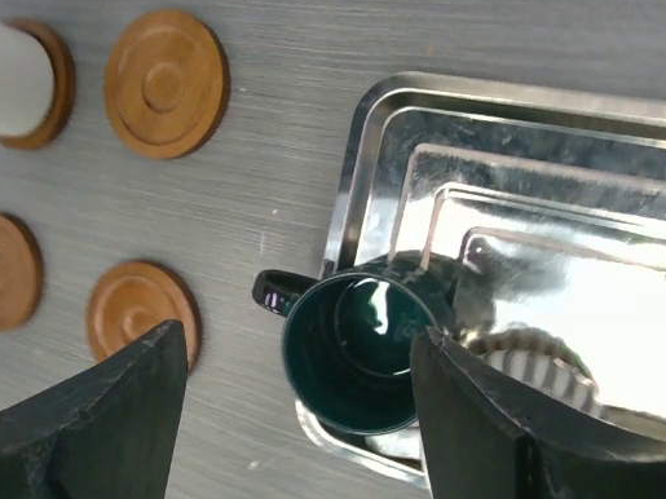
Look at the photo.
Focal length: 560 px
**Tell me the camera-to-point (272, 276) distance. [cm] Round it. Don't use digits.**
thirty-three centimetres

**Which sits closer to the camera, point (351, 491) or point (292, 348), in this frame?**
point (292, 348)

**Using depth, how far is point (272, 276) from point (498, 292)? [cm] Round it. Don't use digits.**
fourteen centimetres

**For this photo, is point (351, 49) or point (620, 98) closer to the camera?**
point (620, 98)

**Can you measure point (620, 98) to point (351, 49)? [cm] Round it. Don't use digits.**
seventeen centimetres

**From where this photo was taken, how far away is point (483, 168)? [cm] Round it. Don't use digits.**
thirty-five centimetres

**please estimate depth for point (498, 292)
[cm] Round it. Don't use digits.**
thirty-five centimetres

